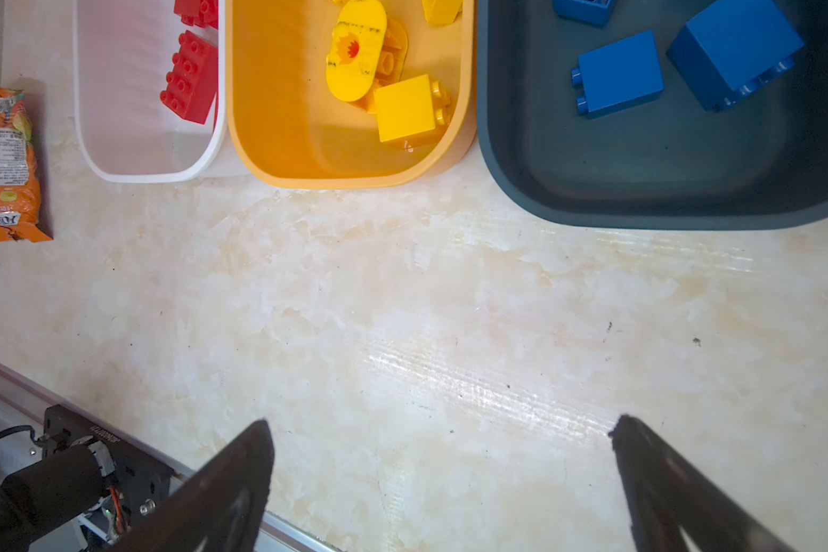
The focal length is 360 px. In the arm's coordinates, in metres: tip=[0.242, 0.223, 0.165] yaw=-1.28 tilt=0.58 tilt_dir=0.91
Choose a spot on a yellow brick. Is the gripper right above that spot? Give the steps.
Yellow brick: pixel (412, 104)
Spot straight below the gripper: (521, 316)
Gap right in the image ≈ -0.061 m
Gap up in the image ≈ 0.127 m
Image right, in the arm's axes = (cos(yaw), sin(yaw)) = (cos(-1.28), sin(-1.28)) = (0.287, -0.958)
Image up, in the arm's axes = (-sin(yaw), cos(yaw)) = (0.958, 0.287)
Move = gap right * image right + gap up * image up = -0.061 * (0.287, -0.958) + 0.127 * (0.958, 0.287) = (0.104, 0.095) m
New position = tip + move = (0.242, 0.223) + (0.104, 0.095) = (0.346, 0.318) m
Distance to move = sqrt(0.104^2 + 0.095^2) = 0.141 m
Lined up (within 0.02 m)? 0.141 >= 0.02, so no
